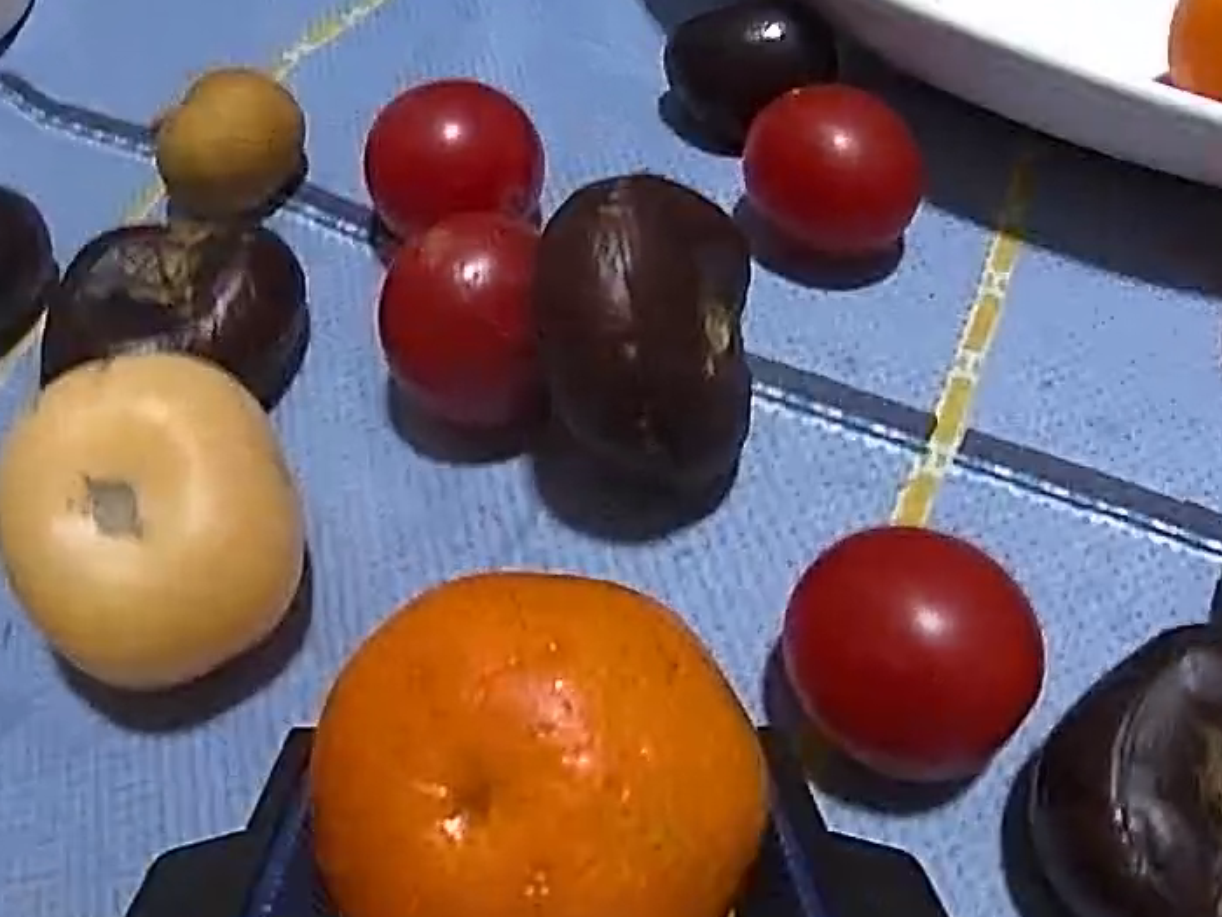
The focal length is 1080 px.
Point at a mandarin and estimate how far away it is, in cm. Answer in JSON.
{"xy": [536, 799], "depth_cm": 9.1}
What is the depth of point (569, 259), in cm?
13.1
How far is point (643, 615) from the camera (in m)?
0.106
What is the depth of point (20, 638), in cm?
15.1
